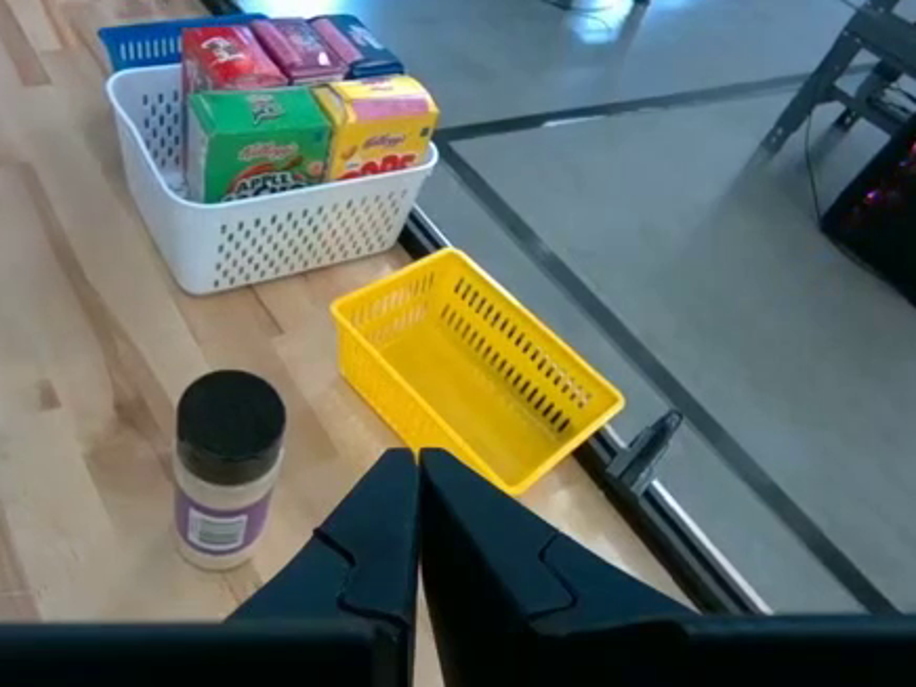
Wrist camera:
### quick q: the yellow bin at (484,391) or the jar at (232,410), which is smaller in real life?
jar

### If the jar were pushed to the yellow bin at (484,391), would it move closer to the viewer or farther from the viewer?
farther

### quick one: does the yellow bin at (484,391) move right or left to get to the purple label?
left

